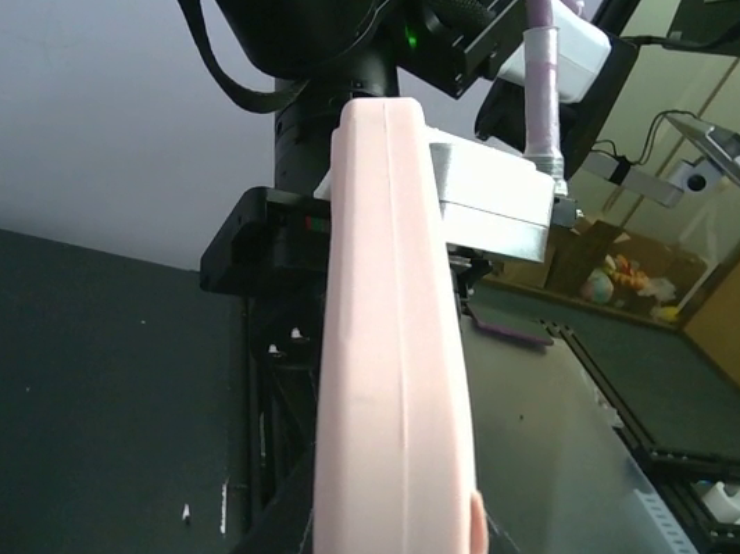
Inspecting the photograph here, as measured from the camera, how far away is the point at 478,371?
2.437ft

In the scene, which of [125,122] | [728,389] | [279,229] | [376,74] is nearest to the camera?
[279,229]

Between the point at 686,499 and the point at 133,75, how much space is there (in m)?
0.842

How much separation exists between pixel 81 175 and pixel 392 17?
0.560 metres

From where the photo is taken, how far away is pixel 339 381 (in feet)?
0.217

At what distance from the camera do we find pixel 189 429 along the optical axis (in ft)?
1.598

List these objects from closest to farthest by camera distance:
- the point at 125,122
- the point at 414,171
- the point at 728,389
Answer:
the point at 414,171
the point at 125,122
the point at 728,389

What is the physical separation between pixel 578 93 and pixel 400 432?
16.51 inches

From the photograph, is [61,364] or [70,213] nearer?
[61,364]

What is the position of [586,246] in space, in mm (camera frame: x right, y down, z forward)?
(1177, -165, 2953)

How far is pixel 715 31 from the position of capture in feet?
2.116

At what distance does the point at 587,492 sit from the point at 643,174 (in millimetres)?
431

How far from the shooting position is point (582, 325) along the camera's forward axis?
9.314 ft

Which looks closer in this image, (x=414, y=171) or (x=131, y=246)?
(x=414, y=171)

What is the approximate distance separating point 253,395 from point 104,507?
18.1cm

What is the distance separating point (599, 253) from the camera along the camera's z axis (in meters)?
2.986

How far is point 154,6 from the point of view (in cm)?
57.7

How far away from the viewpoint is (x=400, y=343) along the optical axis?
0.228 feet

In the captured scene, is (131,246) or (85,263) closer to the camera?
(85,263)

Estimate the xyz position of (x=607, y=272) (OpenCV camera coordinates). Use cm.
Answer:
(134.2, -2.3, 306.5)

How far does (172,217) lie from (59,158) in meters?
0.145

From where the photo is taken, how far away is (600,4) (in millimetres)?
658

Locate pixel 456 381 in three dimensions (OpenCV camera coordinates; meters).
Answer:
(0.011, 0.013, 0.067)
